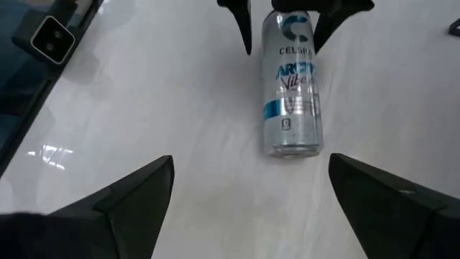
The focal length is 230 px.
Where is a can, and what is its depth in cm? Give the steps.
Location: (292, 128)
Opposite edges: (263, 84), (314, 83)
Apparent span = √((314 - 263)² + (84 - 83)²) = 51 px
Actual span ≈ 5.1 cm
Depth = focal length · actual span / apparent span = 230 · 5.1 / 51 = 23.0 cm
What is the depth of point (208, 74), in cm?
29.4
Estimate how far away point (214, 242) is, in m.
0.24
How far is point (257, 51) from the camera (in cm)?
30.0
